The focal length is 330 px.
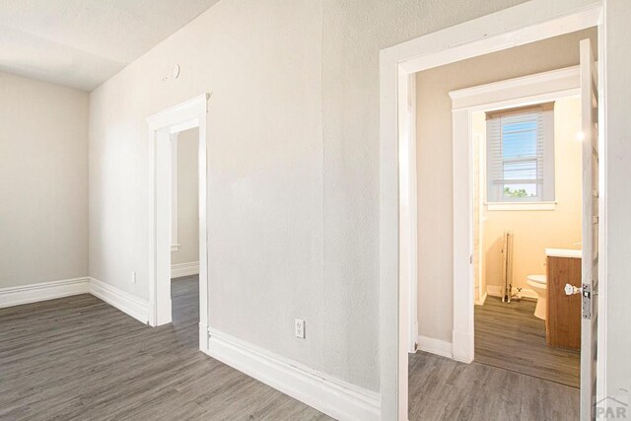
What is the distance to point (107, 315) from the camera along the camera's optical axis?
3.81 meters

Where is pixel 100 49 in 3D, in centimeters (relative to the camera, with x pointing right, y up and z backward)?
(-229, 171, -347)

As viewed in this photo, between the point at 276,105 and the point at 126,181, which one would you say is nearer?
the point at 276,105

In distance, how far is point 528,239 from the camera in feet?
14.5

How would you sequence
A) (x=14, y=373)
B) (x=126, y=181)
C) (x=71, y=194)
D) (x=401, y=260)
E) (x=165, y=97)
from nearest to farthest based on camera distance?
(x=401, y=260) → (x=14, y=373) → (x=165, y=97) → (x=126, y=181) → (x=71, y=194)

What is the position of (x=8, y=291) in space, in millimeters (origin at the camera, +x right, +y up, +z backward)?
(-3975, -1046, -4227)

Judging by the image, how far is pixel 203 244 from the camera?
2.85 metres

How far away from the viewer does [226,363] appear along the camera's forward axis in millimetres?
2641

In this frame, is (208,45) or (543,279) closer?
(208,45)

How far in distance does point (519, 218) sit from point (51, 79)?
261 inches

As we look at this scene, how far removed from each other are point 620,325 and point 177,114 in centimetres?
341

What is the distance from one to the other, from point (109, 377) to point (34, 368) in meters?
0.71

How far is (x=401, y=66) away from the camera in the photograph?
172 cm

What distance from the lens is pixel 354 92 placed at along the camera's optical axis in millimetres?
1879

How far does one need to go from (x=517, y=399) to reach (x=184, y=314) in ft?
11.0

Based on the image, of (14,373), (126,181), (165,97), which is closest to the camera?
(14,373)

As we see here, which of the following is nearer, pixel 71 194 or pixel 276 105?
pixel 276 105

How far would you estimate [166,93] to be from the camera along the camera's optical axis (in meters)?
3.28

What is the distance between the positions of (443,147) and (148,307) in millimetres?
3390

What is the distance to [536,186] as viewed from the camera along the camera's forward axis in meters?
4.39

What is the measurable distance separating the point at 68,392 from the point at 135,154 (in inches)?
97.5

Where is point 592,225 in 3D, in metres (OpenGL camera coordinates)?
(1.15, -0.06, -1.36)

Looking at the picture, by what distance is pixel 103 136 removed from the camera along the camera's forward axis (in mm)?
4469
